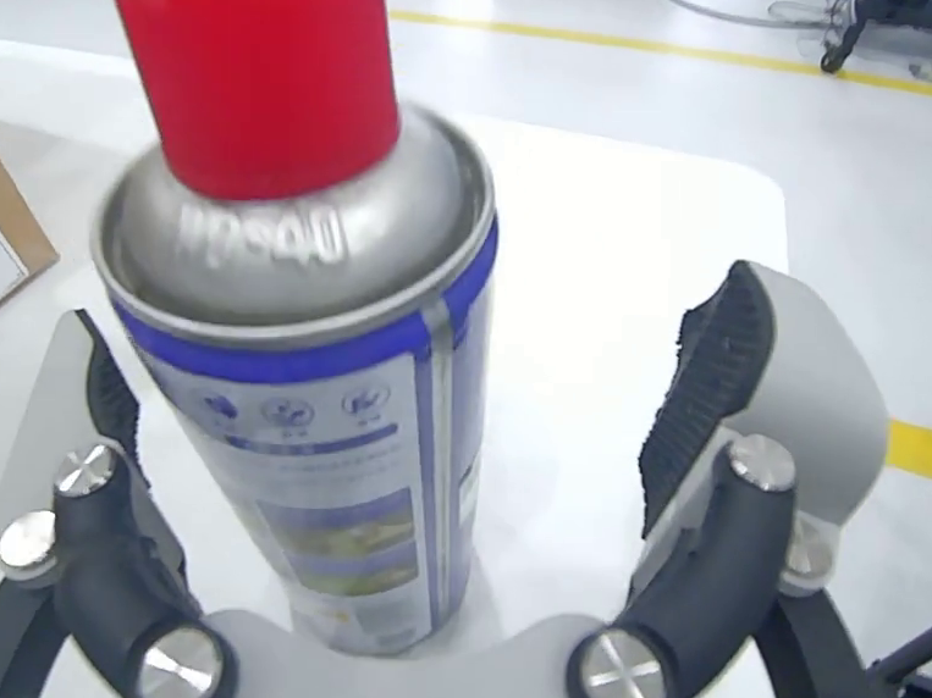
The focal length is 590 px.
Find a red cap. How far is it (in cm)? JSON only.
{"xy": [253, 4], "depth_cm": 6.1}
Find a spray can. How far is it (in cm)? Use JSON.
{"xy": [296, 259], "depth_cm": 7.4}
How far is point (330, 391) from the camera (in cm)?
8.0
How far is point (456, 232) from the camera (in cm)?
8.4
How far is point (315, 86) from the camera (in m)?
0.068
